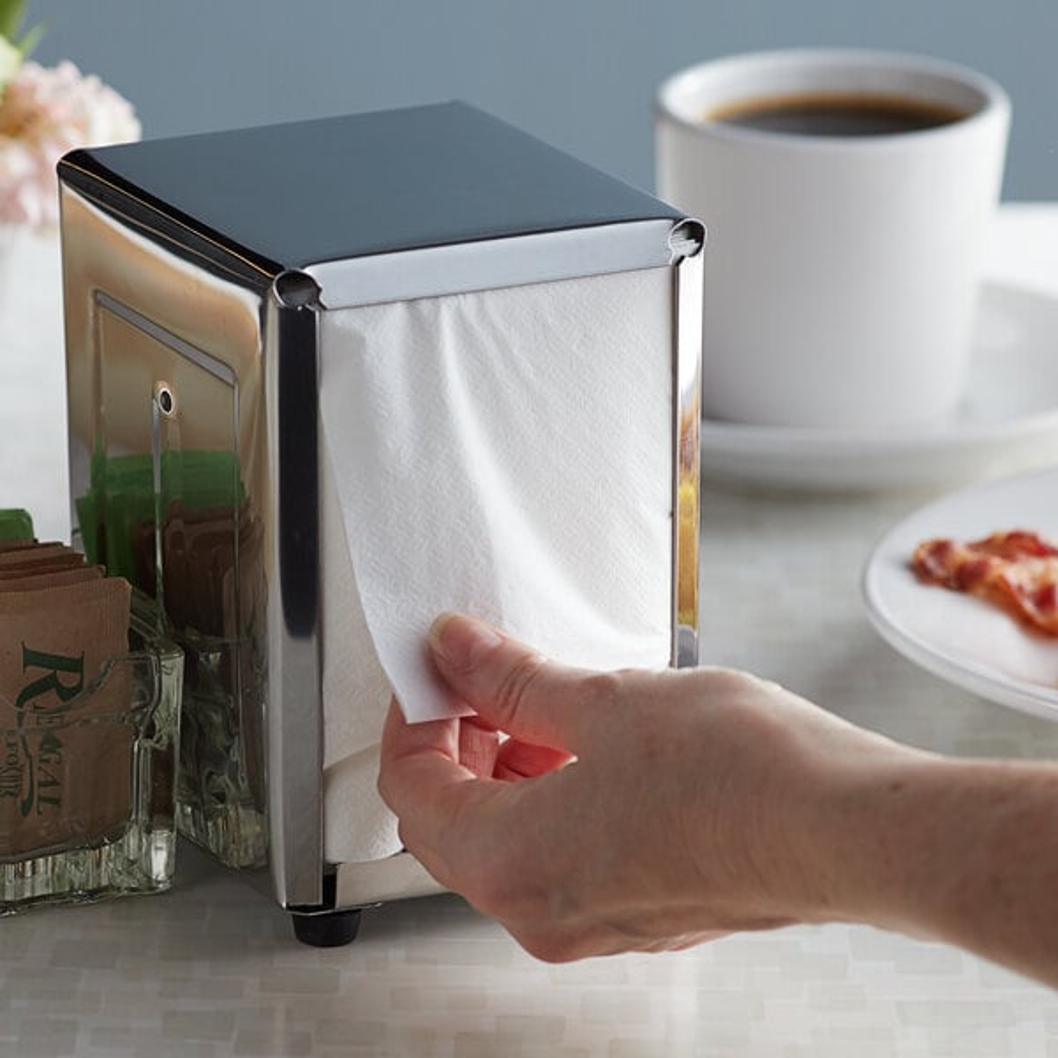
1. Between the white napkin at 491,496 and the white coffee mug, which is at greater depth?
The white coffee mug
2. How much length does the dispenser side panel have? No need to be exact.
~14 cm
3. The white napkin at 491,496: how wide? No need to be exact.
~8 cm
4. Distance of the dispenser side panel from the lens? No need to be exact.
~69 cm
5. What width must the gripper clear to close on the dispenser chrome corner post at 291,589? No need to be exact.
~1 cm
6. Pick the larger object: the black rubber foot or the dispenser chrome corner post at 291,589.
The dispenser chrome corner post
